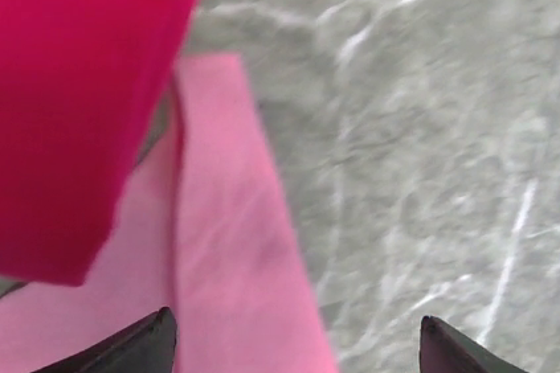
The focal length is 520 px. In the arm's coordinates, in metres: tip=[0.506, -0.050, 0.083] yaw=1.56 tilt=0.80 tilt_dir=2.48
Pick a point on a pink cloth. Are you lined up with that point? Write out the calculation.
Pink cloth: at (36, 49)
Going straight down, the gripper lands at: (212, 269)
Gap right in the image ≈ -0.059 m
Gap up in the image ≈ 0.070 m
Image right, in the arm's axes = (cos(yaw), sin(yaw)) = (cos(1.56), sin(1.56)) = (0.011, 1.000)
Image up, in the arm's axes = (-sin(yaw), cos(yaw)) = (-1.000, 0.011)
Move = gap right * image right + gap up * image up = -0.059 * (0.011, 1.000) + 0.070 * (-1.000, 0.011) = (-0.071, -0.058) m
Target = tip + move = (0.506, -0.050) + (-0.071, -0.058) = (0.435, -0.108) m
Distance to move = sqrt((-0.071)^2 + (-0.058)^2) = 0.092 m
Lined up (within 0.02 m)? 0.092 >= 0.02, so no
